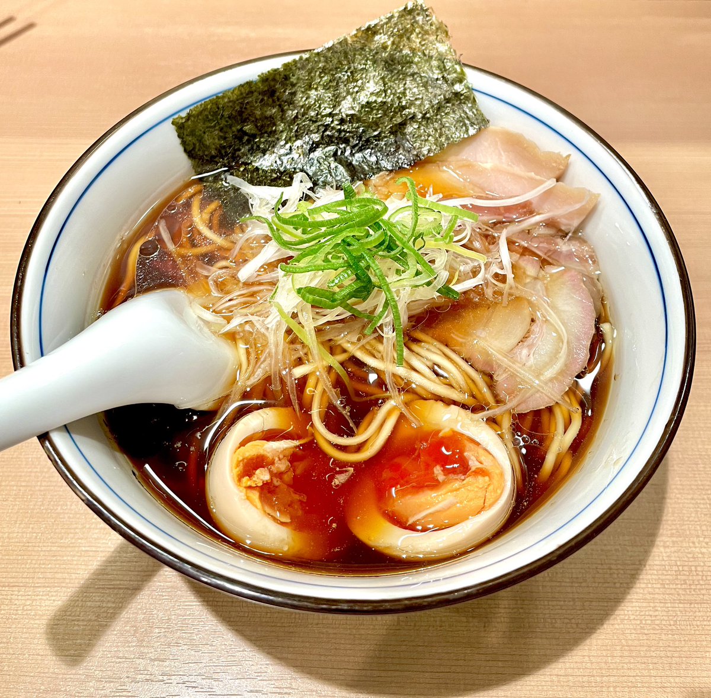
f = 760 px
* **the soft-boiled egg half at (x=434, y=485) distance from lens (inches):** 8.9
* **measured depth of the chashu pork slice at (x=494, y=187) (inches):** 10.7
* **the soft-boiled egg half at (x=434, y=485) width estimate (inches):** 1.7
